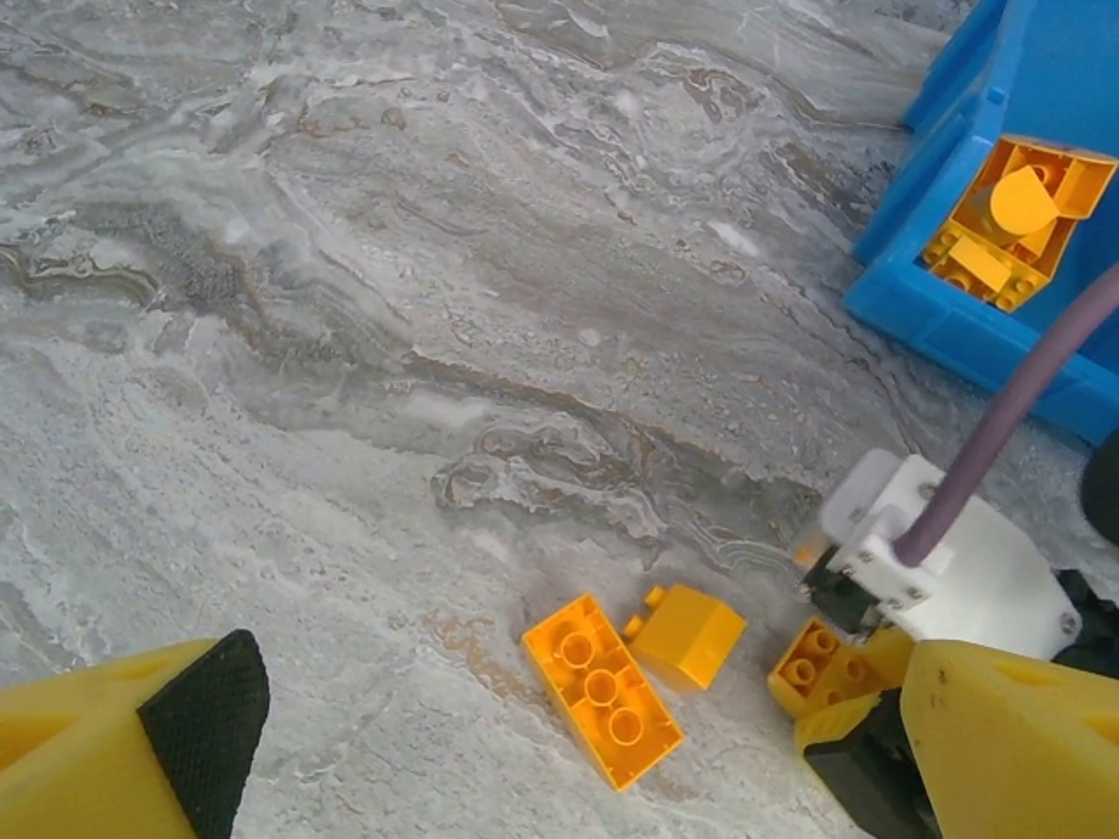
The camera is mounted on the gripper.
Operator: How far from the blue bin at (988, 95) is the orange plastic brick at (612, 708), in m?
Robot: It's about 0.315 m.
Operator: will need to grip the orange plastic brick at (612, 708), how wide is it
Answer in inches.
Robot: 1.3 in
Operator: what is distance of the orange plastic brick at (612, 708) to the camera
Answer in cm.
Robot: 25.3 cm from the camera.
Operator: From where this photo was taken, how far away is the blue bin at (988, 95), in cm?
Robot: 31.0 cm.
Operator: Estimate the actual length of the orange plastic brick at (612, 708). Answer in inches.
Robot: 2.5 in.
